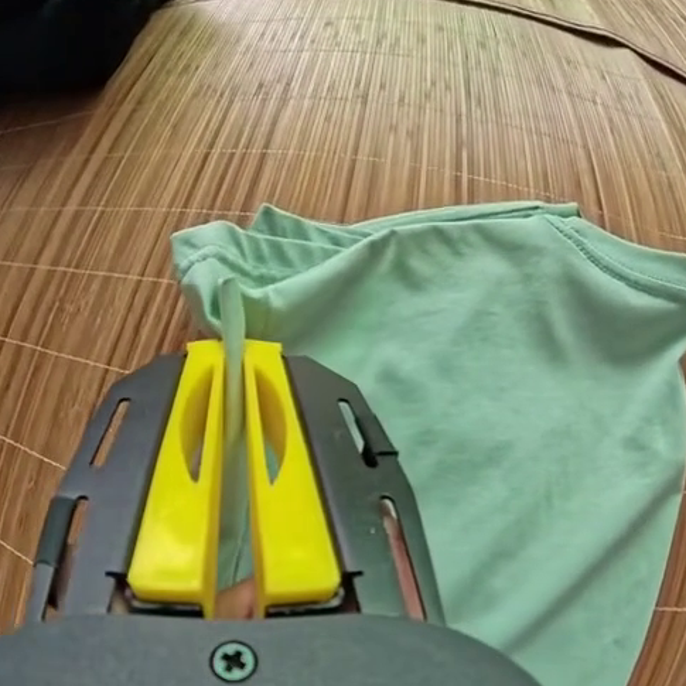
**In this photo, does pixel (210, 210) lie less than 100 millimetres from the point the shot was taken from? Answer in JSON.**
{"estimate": false}

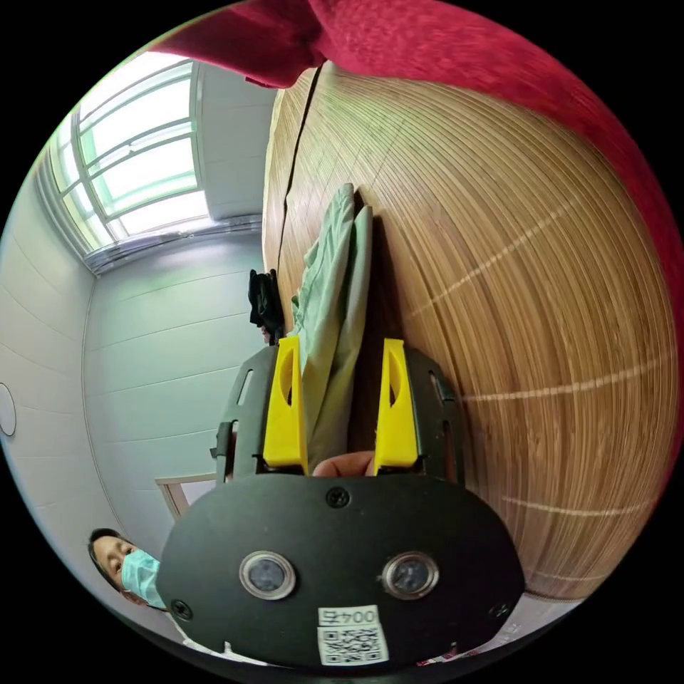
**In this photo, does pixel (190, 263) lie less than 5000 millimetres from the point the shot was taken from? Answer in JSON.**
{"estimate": true}

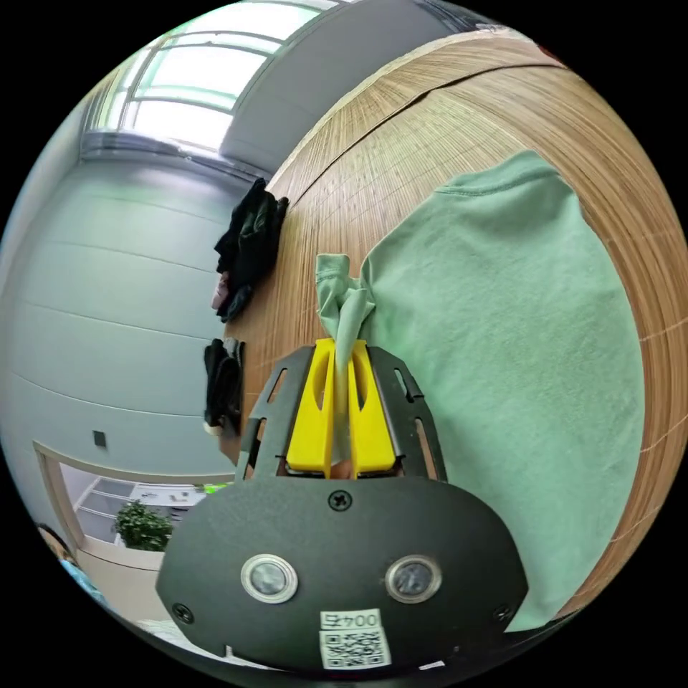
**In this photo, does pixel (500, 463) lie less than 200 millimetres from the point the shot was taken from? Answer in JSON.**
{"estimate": true}

